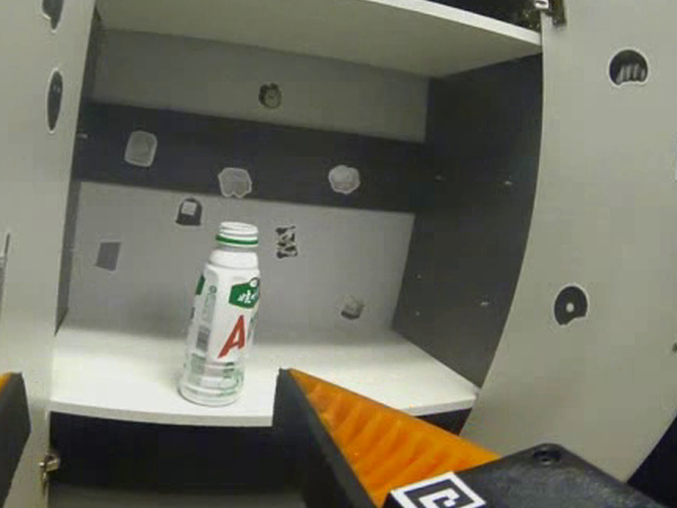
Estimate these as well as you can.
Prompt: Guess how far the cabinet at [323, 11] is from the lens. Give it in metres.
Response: 0.44 metres.

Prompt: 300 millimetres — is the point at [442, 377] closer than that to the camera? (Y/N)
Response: N

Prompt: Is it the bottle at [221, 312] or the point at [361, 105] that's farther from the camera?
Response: The point at [361, 105] is farther.

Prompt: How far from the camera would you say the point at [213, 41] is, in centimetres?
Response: I'd say 58 centimetres.

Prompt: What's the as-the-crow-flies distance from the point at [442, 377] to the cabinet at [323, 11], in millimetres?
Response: It's about 494 millimetres.

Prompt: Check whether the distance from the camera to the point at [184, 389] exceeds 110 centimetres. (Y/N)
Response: N

